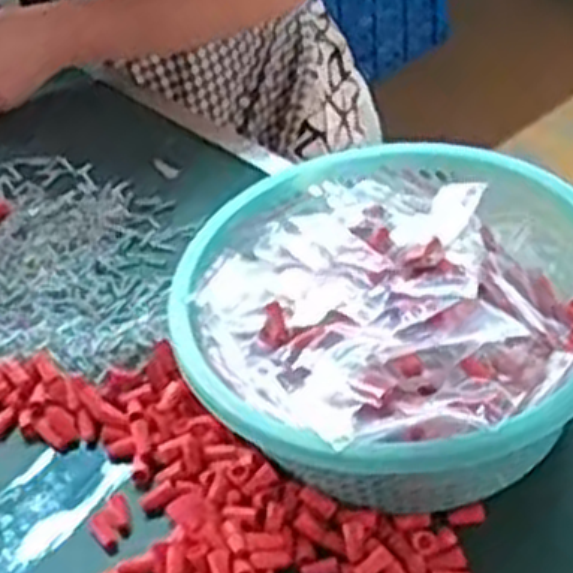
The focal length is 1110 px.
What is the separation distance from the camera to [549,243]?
725 mm

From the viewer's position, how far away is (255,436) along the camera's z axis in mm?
601

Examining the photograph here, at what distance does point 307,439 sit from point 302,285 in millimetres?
124

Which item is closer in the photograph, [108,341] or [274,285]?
[274,285]

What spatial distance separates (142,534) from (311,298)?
176mm

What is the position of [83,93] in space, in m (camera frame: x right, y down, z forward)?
(-0.184, -0.176, 1.043)

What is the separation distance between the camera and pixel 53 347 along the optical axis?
0.781 m

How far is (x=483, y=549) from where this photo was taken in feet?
2.068

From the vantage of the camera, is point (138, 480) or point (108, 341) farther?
point (108, 341)

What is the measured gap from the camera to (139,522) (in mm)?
682

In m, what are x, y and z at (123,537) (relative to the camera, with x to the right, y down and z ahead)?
(-0.097, 0.152, 0.677)

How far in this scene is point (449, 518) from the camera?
0.648 m

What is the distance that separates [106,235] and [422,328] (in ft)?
1.124

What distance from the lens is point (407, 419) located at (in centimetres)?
57.2

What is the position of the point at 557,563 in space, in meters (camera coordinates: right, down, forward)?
(0.157, 0.161, 0.625)

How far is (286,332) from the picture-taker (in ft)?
2.146

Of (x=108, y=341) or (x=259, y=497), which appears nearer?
(x=259, y=497)

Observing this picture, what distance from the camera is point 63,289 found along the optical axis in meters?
0.844

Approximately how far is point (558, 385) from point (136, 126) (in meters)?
0.528

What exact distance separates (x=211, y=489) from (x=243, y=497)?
0.023 m

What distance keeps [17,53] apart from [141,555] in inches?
20.88
